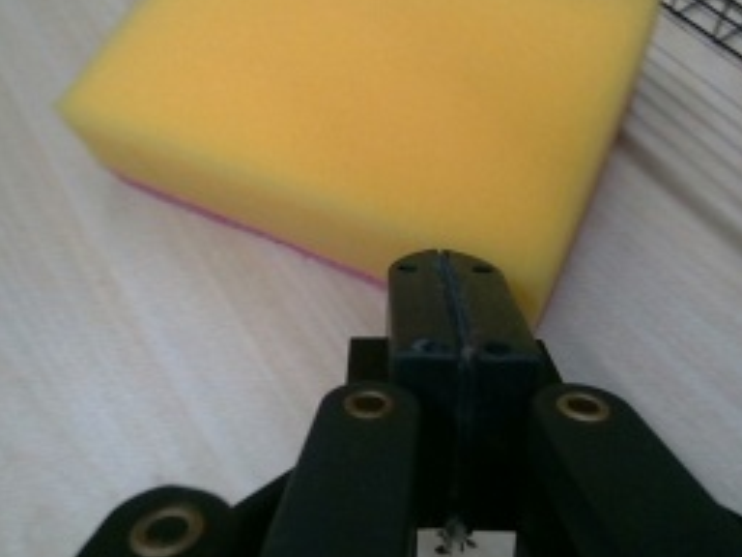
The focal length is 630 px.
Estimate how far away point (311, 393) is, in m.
0.128
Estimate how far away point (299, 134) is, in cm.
12.0
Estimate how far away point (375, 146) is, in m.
0.117
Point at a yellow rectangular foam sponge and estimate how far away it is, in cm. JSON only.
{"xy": [357, 85], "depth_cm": 12.3}
